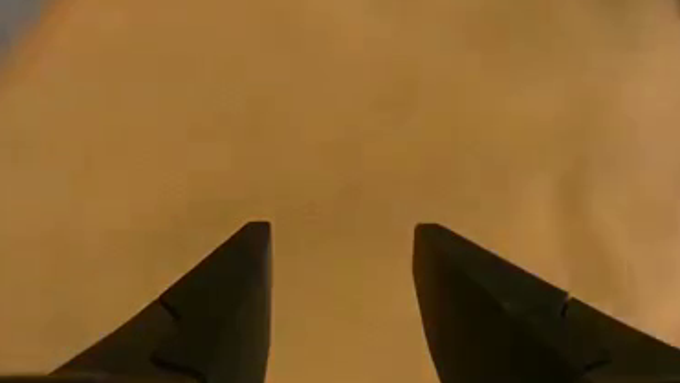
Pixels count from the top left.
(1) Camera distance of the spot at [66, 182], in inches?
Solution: 5.2in
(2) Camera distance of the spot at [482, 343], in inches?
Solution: 3.2in
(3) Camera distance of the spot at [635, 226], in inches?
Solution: 5.9in
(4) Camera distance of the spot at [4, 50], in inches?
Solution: 5.1in
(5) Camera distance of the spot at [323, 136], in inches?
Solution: 5.5in
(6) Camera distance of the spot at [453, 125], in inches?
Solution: 5.7in
